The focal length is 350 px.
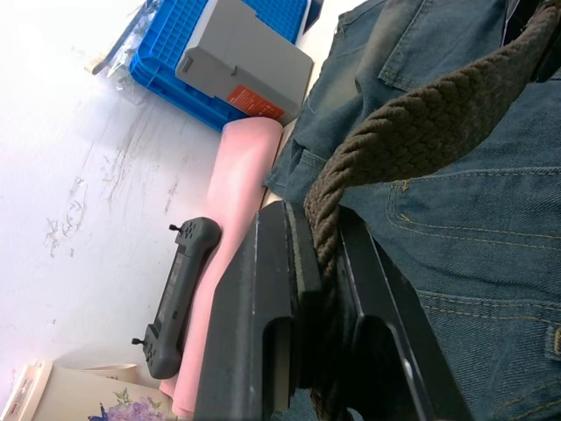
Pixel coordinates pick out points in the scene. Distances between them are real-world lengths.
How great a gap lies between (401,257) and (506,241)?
69mm

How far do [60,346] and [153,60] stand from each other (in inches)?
16.06

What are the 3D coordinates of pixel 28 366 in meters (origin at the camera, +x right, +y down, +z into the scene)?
(-0.288, 0.180, 0.395)

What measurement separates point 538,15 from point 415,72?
0.610ft

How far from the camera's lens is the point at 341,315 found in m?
0.060

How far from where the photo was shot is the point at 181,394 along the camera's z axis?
15.55 inches

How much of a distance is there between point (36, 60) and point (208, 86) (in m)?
0.267

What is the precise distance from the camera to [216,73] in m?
0.470

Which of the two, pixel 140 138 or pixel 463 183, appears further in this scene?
pixel 140 138

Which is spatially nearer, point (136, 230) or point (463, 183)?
point (463, 183)

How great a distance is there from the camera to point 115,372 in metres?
0.456

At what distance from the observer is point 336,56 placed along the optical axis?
45.7cm

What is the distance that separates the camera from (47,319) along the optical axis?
449 millimetres

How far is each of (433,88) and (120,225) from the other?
0.521 m

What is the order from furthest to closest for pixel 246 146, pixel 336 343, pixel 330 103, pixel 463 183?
pixel 246 146, pixel 330 103, pixel 463 183, pixel 336 343

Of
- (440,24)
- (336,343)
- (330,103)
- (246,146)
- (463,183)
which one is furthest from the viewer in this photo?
(246,146)

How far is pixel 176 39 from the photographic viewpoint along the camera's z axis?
506 mm

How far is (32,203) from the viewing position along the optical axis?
0.477 meters

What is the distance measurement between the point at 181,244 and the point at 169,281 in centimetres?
5.7

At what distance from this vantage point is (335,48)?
47.4 centimetres

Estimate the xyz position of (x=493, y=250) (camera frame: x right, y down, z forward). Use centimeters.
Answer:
(11.4, 2.1, 18.0)

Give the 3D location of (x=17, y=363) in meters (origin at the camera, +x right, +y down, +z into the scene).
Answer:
(-0.320, 0.189, 0.422)

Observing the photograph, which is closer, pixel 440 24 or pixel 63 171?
pixel 440 24
